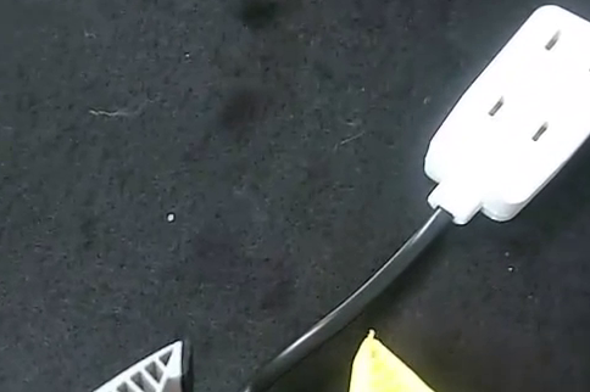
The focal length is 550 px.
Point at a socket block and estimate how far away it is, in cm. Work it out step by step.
Pixel: (519, 115)
Edge pixels: (475, 79), (568, 158)
Size in the image = √((568 − 475)² + (158 − 79)²) = 122 px
Physical size ≈ 3.0 cm
Distance from the camera = focal length × physical size / size in the image = 550 × 3.0 / 122 = 13.5 cm
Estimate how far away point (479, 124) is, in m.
0.142
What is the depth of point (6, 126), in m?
0.200
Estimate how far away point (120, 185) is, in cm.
18.3
